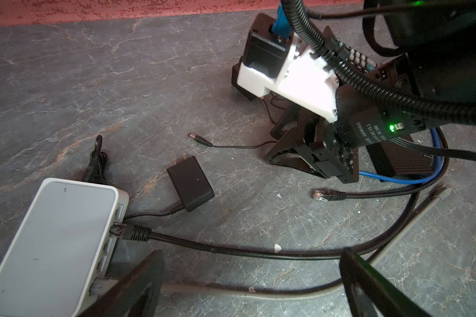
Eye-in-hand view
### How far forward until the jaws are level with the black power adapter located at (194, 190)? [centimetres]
Roughly 10.2 cm.

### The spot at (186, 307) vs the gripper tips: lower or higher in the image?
In the image, the spot at (186, 307) appears lower than the gripper tips.

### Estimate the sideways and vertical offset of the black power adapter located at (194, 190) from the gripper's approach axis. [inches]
Move the gripper 2.4 in left and 1.3 in down.

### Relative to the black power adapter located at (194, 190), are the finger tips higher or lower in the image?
The finger tips are lower in the image.

